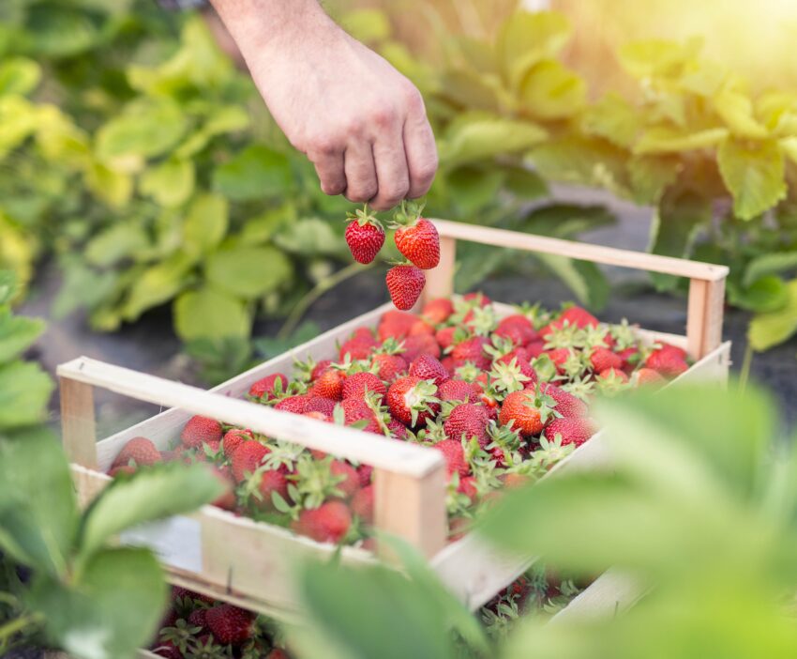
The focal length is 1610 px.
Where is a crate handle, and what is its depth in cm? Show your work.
Pixel: (385, 455)
Edges: (59, 379), (444, 495)
Size in the image = √((444 - 59)² + (495 - 379)²) = 402 px
Physical size ≈ 25.9 cm
Depth = focal length × physical size / size in the image = 1610 × 25.9 / 402 = 103.7 cm
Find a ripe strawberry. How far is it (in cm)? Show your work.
Pixel: (324, 522)
Edges: (293, 528), (351, 517)
Size in the image = √((351 - 293)² + (528 - 517)²) = 59 px
Physical size ≈ 4.0 cm
Depth = focal length × physical size / size in the image = 1610 × 4.0 / 59 = 109.2 cm
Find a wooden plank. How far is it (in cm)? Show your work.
Pixel: (258, 419)
Edges: (61, 365), (438, 467)
Size in the image = √((438 - 61)² + (467 - 365)²) = 391 px
Physical size ≈ 25.4 cm
Depth = focal length × physical size / size in the image = 1610 × 25.4 / 391 = 104.6 cm
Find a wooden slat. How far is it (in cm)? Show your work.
Pixel: (579, 251)
Edges: (436, 225), (726, 276)
Size in the image = √((726 - 436)² + (276 - 225)²) = 294 px
Physical size ≈ 27.4 cm
Depth = focal length × physical size / size in the image = 1610 × 27.4 / 294 = 150.0 cm
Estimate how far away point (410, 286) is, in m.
1.314
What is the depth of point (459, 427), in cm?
123.7
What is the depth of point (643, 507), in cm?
85.6
